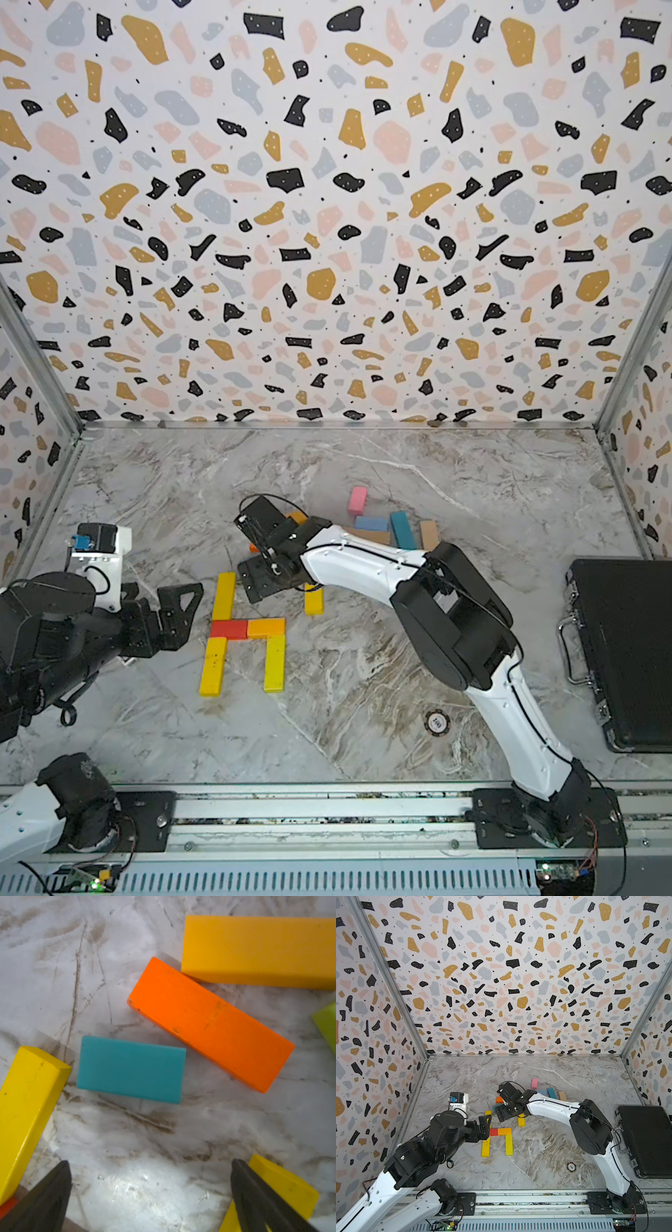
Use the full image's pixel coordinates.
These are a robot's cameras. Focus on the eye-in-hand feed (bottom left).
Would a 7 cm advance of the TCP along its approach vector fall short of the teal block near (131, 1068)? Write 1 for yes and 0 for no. 0
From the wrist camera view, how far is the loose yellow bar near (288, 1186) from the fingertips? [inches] 2.7 in, roughly.
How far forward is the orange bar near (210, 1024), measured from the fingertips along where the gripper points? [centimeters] That'd be 3.7 cm.
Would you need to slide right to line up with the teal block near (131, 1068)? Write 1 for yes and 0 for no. 0
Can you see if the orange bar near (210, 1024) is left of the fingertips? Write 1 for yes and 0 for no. 0
